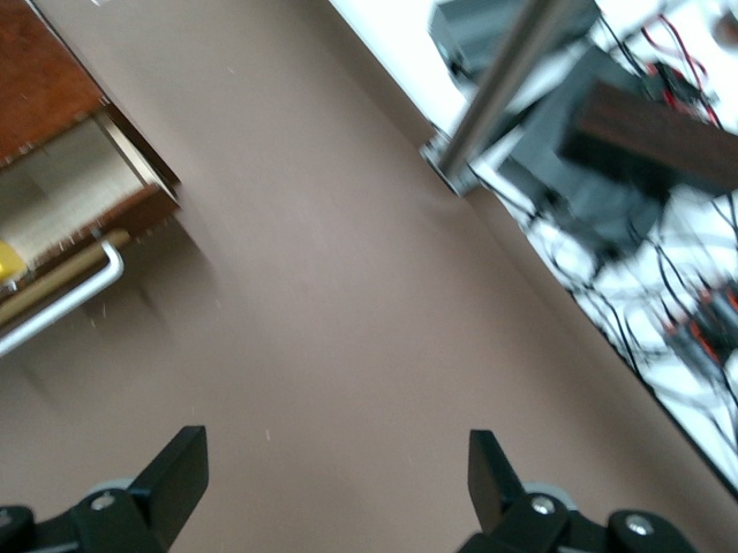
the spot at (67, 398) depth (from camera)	56.8cm
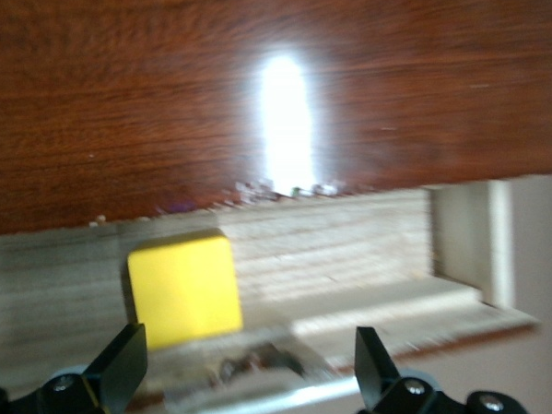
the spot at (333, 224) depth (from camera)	24.3cm
